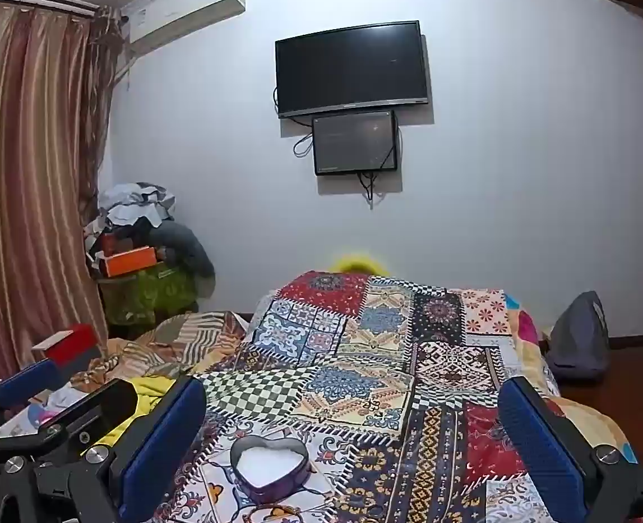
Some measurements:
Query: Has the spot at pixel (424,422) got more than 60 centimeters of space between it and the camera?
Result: No.
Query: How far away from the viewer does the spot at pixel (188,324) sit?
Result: About 131.0 centimeters.
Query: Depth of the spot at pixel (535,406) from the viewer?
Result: About 8.6 centimeters.
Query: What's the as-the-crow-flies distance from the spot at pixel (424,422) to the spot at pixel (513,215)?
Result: About 134.8 centimeters.
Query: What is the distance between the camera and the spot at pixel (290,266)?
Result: About 185.3 centimeters.
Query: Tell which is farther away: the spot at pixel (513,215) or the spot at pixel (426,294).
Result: The spot at pixel (513,215).
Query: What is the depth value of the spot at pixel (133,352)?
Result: About 104.3 centimeters.
